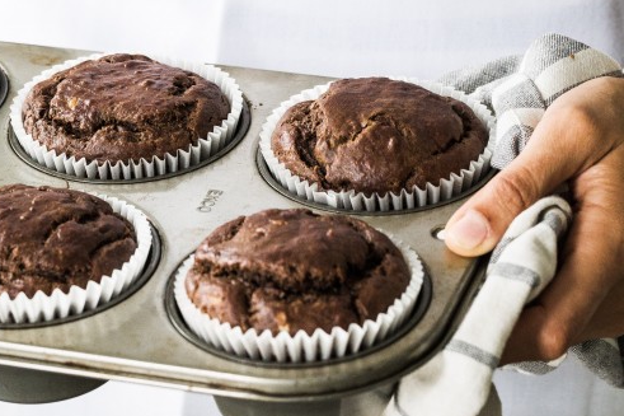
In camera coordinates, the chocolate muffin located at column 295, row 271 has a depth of 0.580 meters.
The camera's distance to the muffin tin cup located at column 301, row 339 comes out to 0.556 meters.
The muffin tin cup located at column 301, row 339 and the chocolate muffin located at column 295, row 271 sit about 0.029 meters from each other.
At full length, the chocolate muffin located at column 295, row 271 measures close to 0.067 meters.
